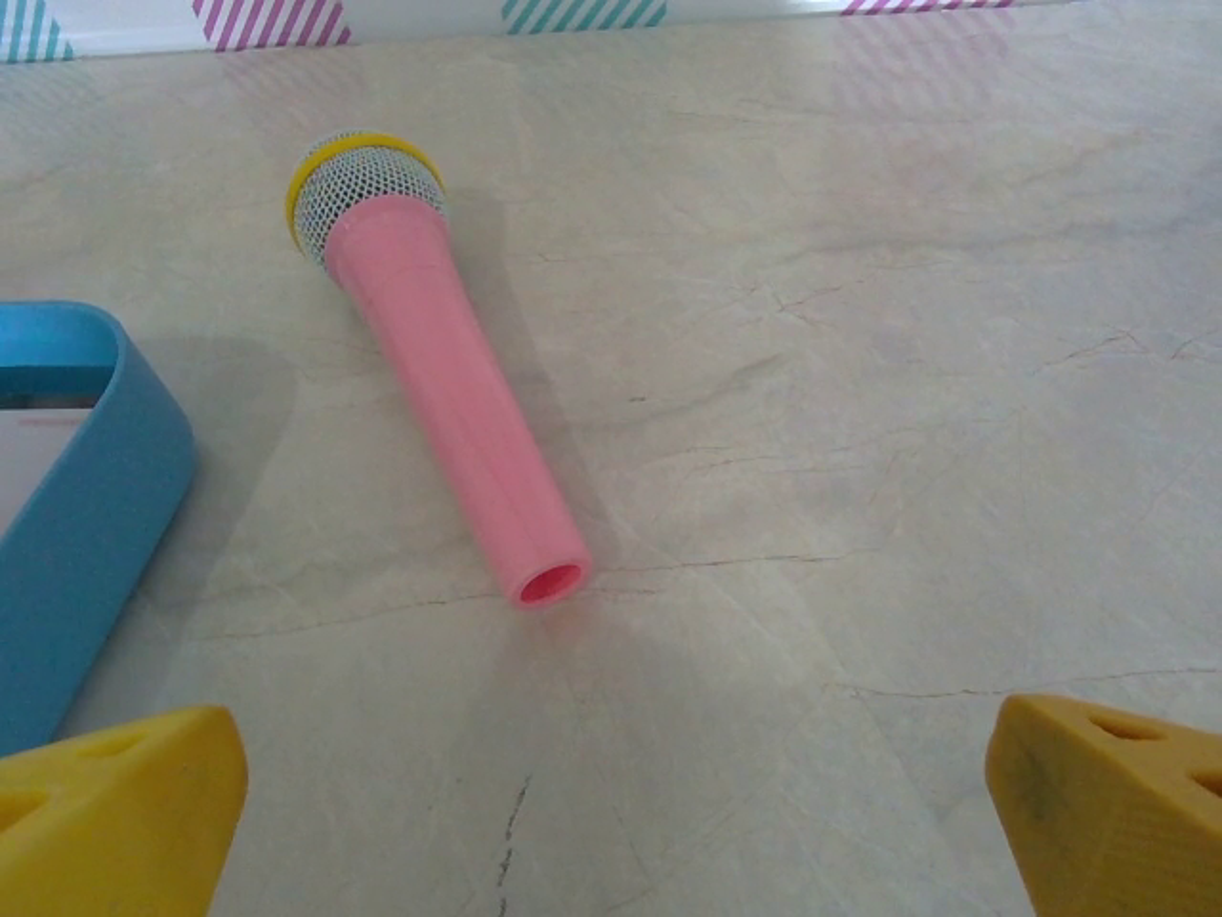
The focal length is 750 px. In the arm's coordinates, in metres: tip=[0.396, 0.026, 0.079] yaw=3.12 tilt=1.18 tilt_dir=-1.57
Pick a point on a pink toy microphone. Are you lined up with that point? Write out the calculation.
Pink toy microphone: at (367, 199)
Spot straight below the gripper: (631, 874)
Error right in the image ≈ -0.074 m
Error up in the image ≈ 0.171 m
Image right, in the arm's axes = (cos(yaw), sin(yaw)) = (cos(3.12), sin(3.12)) = (-1.000, 0.022)
Image up, in the arm's axes = (-sin(yaw), cos(yaw)) = (-0.022, -1.000)
Move = error right × image right + error up × image up = -0.074 × (-1.000, 0.022) + 0.171 × (-0.022, -1.000) = (0.070, -0.173) m
Target = tip + move = (0.396, 0.026) + (0.070, -0.173) = (0.466, -0.147) m
Distance to move = √(0.070² + (-0.173)²) = 0.187 m
Lined up (within 0.02 m)? 0.187 ≥ 0.02, so no
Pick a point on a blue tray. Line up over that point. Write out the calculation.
Blue tray: at (86, 533)
Spot straight below the gripper: (631, 874)
Error right in the image ≈ -0.124 m
Error up in the image ≈ 0.066 m
Image right, in the arm's axes = (cos(yaw), sin(yaw)) = (cos(3.12), sin(3.12)) = (-1.000, 0.022)
Image up, in the arm's axes = (-sin(yaw), cos(yaw)) = (-0.022, -1.000)
Move = error right × image right + error up × image up = -0.124 × (-1.000, 0.022) + 0.066 × (-0.022, -1.000) = (0.123, -0.069) m
Target = tip + move = (0.396, 0.026) + (0.123, -0.069) = (0.519, -0.043) m
Distance to move = √(0.123² + (-0.069)²) = 0.141 m
Lined up already (within 0.02 m)? 0.141 ≥ 0.02, so no
